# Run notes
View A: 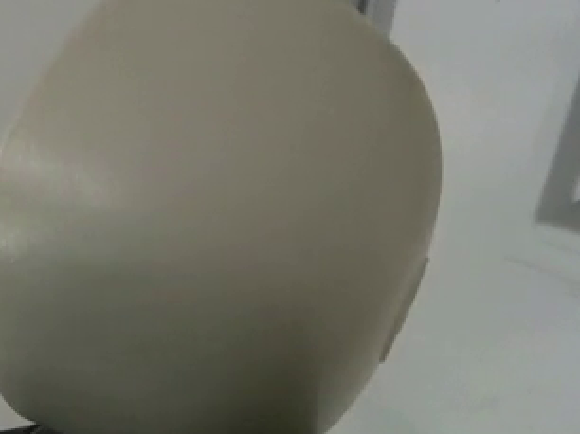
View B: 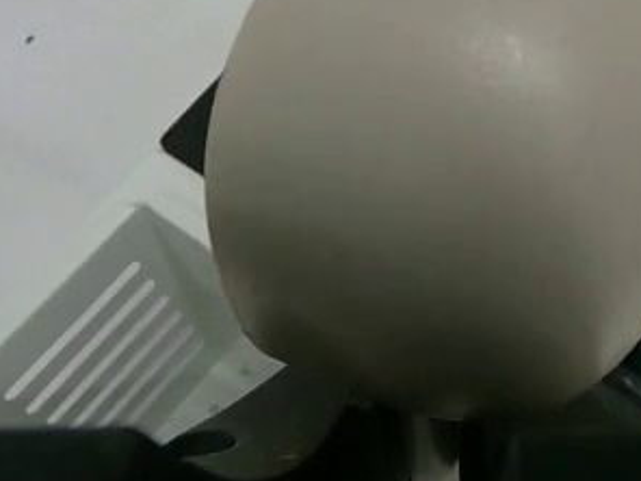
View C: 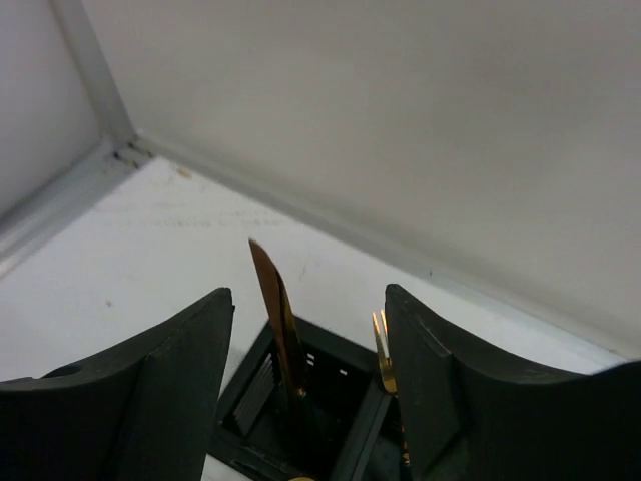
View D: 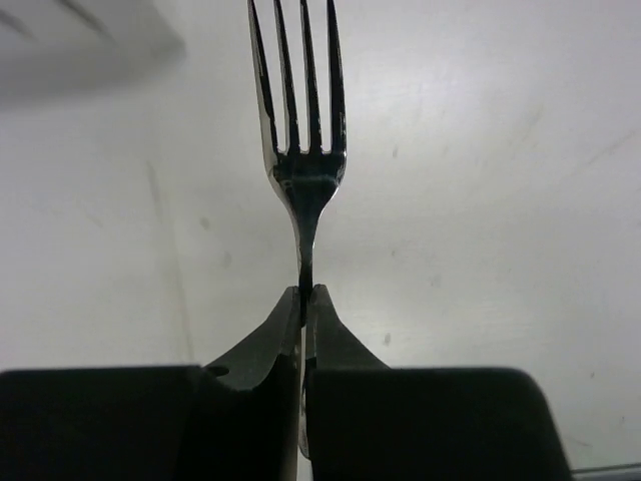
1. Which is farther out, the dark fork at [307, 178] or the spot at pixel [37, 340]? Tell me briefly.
Farther: the spot at pixel [37, 340]
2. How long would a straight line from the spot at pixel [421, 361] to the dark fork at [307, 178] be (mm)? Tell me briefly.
It comes to 180 mm.
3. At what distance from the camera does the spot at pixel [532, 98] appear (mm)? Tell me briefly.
Close to 235 mm.
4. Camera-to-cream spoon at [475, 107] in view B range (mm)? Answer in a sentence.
The camera is 84 mm from the cream spoon at [475, 107] in view B.
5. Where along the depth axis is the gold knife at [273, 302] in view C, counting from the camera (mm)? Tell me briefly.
About 271 mm.
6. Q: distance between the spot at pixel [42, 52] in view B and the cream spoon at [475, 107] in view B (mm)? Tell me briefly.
Around 421 mm.
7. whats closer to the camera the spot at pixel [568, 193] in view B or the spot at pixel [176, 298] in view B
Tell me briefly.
Looks like the spot at pixel [568, 193] in view B.
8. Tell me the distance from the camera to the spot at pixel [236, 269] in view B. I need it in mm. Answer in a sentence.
The spot at pixel [236, 269] in view B sits about 99 mm away.
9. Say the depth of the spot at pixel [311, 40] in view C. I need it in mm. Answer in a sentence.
The camera is 370 mm from the spot at pixel [311, 40] in view C.
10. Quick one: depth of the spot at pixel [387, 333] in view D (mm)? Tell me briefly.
Looks like 260 mm.
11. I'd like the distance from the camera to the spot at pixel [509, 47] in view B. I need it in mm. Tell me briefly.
It's roughly 84 mm from the lens.
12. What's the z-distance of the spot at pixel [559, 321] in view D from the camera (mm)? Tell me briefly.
263 mm, roughly.
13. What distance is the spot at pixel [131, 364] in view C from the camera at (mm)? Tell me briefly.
Its depth is about 78 mm.
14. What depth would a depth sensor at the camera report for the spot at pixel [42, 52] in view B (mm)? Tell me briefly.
About 465 mm from the camera.
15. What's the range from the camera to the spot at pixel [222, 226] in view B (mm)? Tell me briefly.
That's 98 mm.
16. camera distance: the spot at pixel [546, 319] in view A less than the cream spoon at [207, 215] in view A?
no
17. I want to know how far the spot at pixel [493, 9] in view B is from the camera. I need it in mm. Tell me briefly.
Around 85 mm.
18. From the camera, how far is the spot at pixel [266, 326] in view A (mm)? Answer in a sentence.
The spot at pixel [266, 326] in view A sits about 81 mm away.
